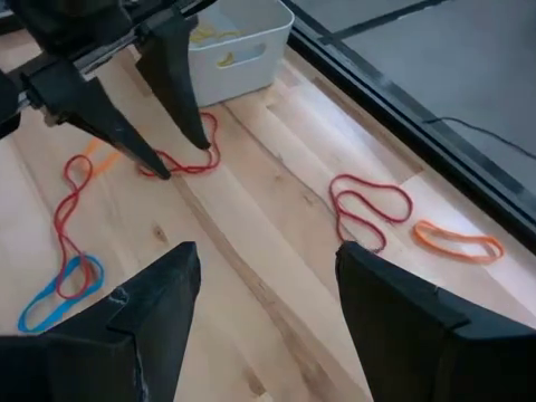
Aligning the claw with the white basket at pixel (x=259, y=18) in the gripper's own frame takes 1 cm right and 11 cm up.
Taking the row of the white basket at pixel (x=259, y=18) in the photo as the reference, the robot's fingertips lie below it.
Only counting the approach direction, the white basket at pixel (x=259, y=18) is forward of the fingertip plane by 39 cm.
